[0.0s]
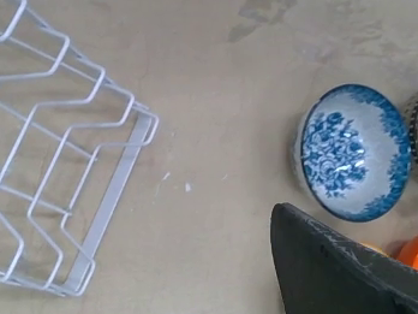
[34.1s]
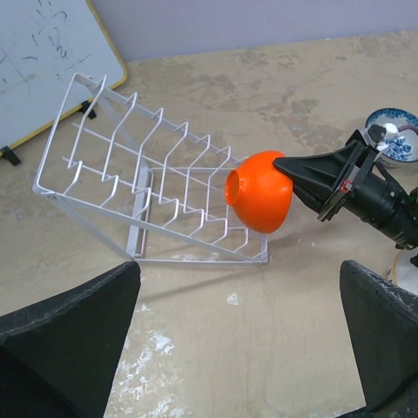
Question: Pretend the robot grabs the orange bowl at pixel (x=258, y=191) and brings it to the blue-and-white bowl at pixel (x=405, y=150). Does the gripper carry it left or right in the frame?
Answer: right

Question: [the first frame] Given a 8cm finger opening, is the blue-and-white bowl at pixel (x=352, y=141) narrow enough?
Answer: nope

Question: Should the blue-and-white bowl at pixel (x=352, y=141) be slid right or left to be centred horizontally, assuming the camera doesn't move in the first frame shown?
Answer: left

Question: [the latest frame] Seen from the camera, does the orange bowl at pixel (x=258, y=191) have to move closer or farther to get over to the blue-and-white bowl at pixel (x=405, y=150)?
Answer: farther

